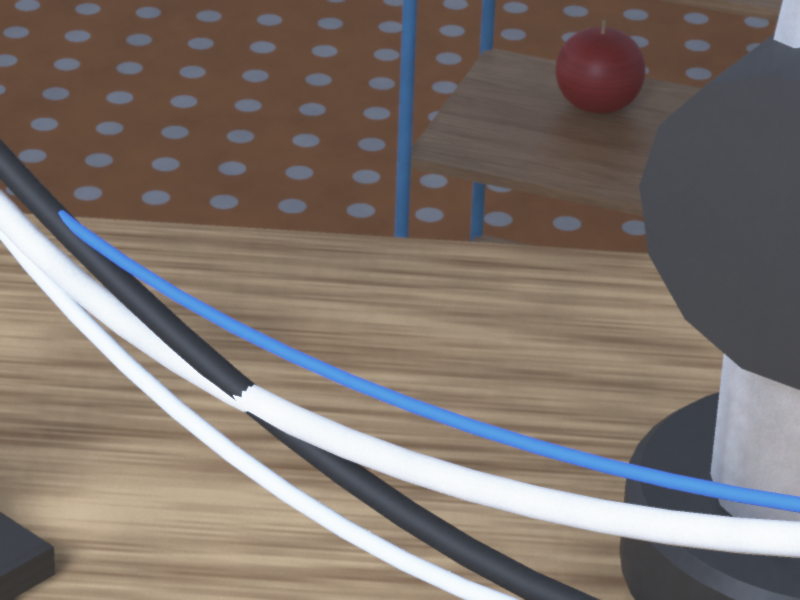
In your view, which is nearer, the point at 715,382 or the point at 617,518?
the point at 617,518

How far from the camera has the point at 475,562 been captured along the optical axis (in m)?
0.66

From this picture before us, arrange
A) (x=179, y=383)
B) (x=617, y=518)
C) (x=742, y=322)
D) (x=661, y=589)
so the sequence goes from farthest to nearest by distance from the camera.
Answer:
1. (x=179, y=383)
2. (x=661, y=589)
3. (x=742, y=322)
4. (x=617, y=518)

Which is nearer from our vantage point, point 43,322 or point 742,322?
point 742,322

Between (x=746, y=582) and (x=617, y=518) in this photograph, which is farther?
(x=746, y=582)

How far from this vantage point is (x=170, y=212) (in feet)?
7.76

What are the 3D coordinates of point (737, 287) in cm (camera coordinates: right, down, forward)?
(9.6, -0.4, 79.3)

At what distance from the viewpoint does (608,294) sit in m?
1.03

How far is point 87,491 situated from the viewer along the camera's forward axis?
917mm

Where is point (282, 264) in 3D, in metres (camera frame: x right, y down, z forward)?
(-0.044, -0.013, 1.042)

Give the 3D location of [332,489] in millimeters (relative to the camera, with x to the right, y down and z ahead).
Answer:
(-22, 62, 922)

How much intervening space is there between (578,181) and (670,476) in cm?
120.5

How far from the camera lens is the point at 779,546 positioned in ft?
1.91

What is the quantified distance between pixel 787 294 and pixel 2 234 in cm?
21.8

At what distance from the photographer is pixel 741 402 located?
83.7 cm

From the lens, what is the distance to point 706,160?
0.78m

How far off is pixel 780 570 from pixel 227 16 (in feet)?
6.24

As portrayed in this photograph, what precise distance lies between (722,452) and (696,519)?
0.848ft

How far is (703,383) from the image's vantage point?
38.69 inches

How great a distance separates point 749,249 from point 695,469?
115 millimetres

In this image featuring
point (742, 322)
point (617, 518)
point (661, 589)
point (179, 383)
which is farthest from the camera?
point (179, 383)

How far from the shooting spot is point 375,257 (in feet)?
3.44

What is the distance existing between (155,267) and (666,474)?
461 mm
